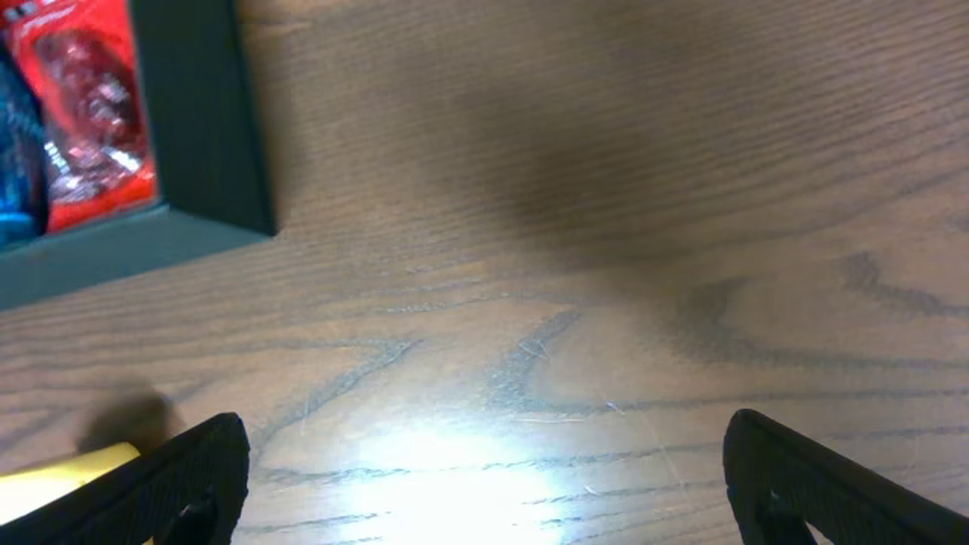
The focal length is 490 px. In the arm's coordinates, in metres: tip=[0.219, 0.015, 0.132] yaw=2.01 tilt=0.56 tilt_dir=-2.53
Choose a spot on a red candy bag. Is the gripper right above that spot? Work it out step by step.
Red candy bag: at (68, 35)
Going straight down, the gripper lands at: (514, 379)
Offset right in the image: about -0.210 m
Offset up in the image: about 0.163 m
Image right, in the arm's axes = (cos(yaw), sin(yaw)) = (cos(2.01), sin(2.01)) = (-0.425, 0.905)
Image up, in the arm's axes = (-sin(yaw), cos(yaw)) = (-0.905, -0.425)
Move = offset right * image right + offset up * image up = -0.210 * (-0.425, 0.905) + 0.163 * (-0.905, -0.425) = (-0.058, -0.259) m
Goal = tip + move = (0.219, 0.015) + (-0.058, -0.259) = (0.161, -0.244) m
Distance to move = sqrt((-0.058)^2 + (-0.259)^2) = 0.265 m
Lined up (within 0.02 m)? 0.265 >= 0.02, so no
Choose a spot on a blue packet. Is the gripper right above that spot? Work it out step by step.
Blue packet: at (24, 180)
Going straight down, the gripper lands at: (514, 379)
Offset right in the image: about -0.232 m
Offset up in the image: about 0.094 m
Image right, in the arm's axes = (cos(yaw), sin(yaw)) = (cos(2.01), sin(2.01)) = (-0.425, 0.905)
Image up, in the arm's axes = (-sin(yaw), cos(yaw)) = (-0.905, -0.425)
Move = offset right * image right + offset up * image up = -0.232 * (-0.425, 0.905) + 0.094 * (-0.905, -0.425) = (0.014, -0.250) m
Goal = tip + move = (0.219, 0.015) + (0.014, -0.250) = (0.233, -0.235) m
Distance to move = sqrt(0.014^2 + (-0.250)^2) = 0.250 m
Lined up (within 0.02 m)? 0.250 >= 0.02, so no
